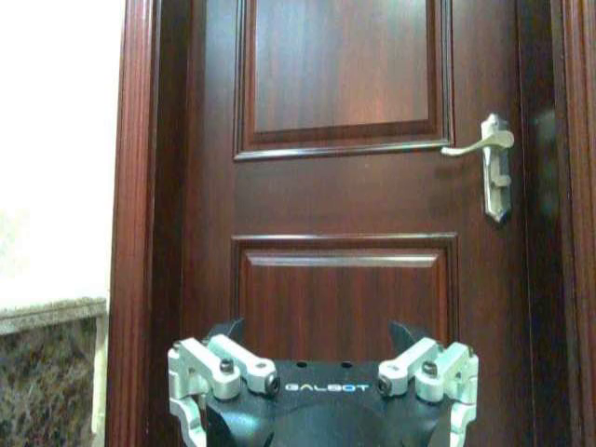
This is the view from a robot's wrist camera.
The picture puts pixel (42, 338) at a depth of 48.0 centimetres.
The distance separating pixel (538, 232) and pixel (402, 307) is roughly 24.5 centimetres.
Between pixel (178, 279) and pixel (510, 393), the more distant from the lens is pixel (178, 279).
